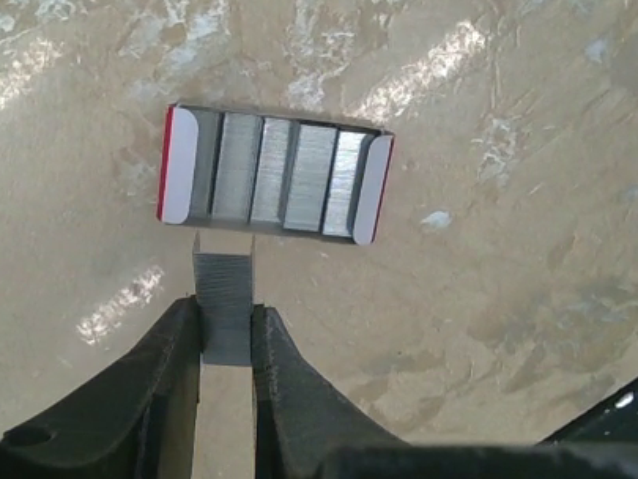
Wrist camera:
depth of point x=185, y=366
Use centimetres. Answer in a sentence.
In camera coordinates, point x=185, y=366 has a depth of 10.7 centimetres.

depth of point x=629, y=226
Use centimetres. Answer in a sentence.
In camera coordinates, point x=629, y=226 has a depth of 23.5 centimetres.

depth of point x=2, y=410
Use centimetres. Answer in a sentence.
In camera coordinates, point x=2, y=410 has a depth of 22.4 centimetres.

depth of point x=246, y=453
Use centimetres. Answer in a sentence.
In camera coordinates, point x=246, y=453 has a depth of 24.5 centimetres.

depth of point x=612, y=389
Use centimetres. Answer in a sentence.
In camera coordinates, point x=612, y=389 has a depth of 25.9 centimetres.

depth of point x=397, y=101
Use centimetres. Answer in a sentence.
In camera coordinates, point x=397, y=101 has a depth of 20.6 centimetres.

